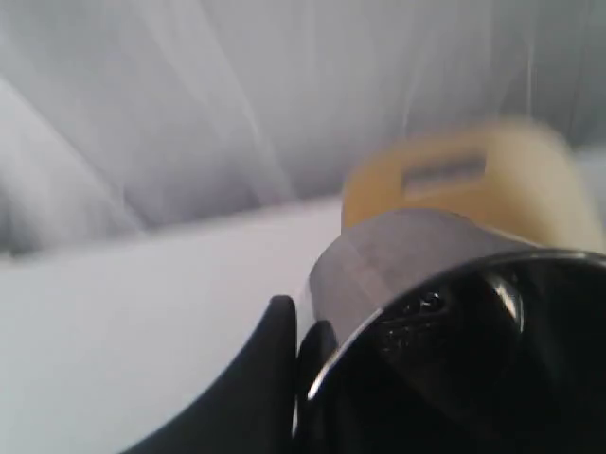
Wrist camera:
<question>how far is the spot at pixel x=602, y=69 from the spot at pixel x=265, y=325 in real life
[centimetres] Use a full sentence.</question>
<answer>The straight-line distance between the spot at pixel x=265, y=325 and the spot at pixel x=602, y=69 is 55.3 cm.</answer>
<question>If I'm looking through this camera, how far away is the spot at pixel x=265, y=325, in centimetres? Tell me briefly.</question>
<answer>The spot at pixel x=265, y=325 sits 9.8 cm from the camera.</answer>
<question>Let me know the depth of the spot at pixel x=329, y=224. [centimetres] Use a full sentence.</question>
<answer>In this image, the depth of the spot at pixel x=329, y=224 is roughly 58.9 cm.</answer>
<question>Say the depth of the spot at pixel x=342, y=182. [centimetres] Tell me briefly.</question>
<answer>The depth of the spot at pixel x=342, y=182 is 64.4 cm.</answer>
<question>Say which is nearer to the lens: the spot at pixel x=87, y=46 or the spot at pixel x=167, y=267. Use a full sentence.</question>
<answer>The spot at pixel x=87, y=46 and the spot at pixel x=167, y=267 differ in depth, and the closer of them is the spot at pixel x=87, y=46.</answer>
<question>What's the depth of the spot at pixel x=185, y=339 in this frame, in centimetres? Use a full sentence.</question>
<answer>The camera sees the spot at pixel x=185, y=339 at a depth of 54.9 cm.</answer>
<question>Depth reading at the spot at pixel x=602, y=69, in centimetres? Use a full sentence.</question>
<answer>Looking through the camera, the spot at pixel x=602, y=69 is about 50.6 cm away.</answer>
